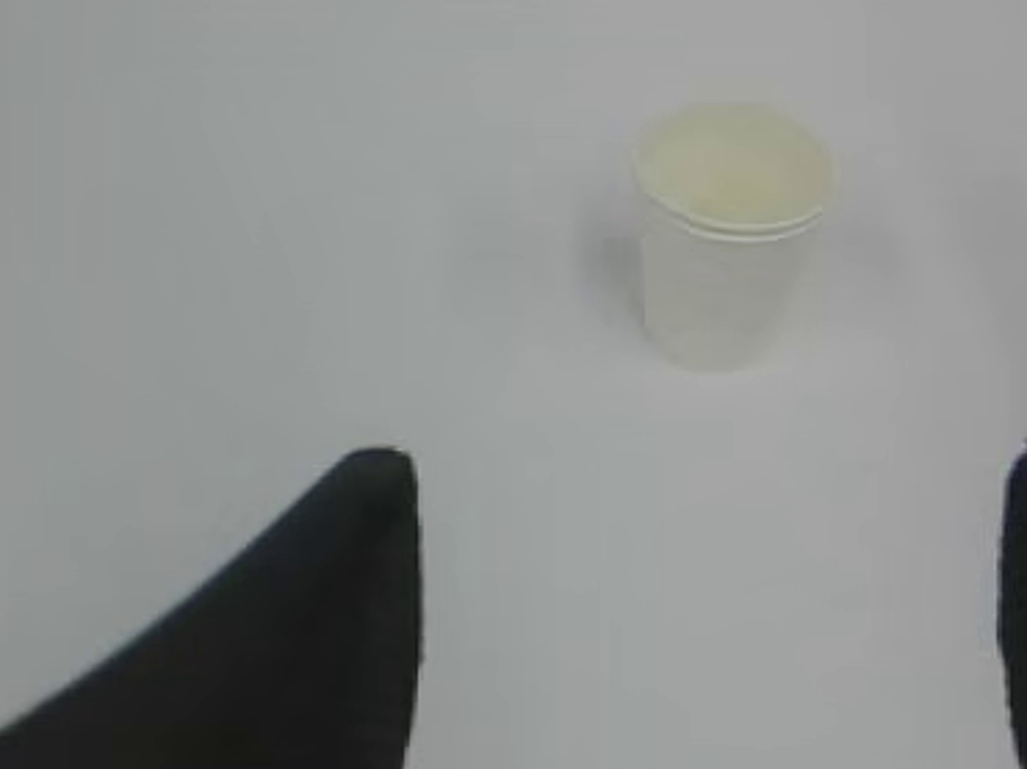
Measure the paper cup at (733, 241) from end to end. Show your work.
Actual size ≈ 9.9 cm
Edge pixels: (733, 106), (733, 366)
Apparent size = 366 - 106 = 260 px
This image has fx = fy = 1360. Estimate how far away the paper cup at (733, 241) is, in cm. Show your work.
Depth = focal length * actual size / apparent size = 1360 * 9.9 / 260 = 51.8 cm
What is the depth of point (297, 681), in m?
0.085
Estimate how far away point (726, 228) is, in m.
0.463
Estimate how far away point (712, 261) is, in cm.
47.5
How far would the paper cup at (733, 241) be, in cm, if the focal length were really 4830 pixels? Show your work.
Depth = focal length * actual size / apparent size = 4830 * 9.9 / 260 = 183.9 cm
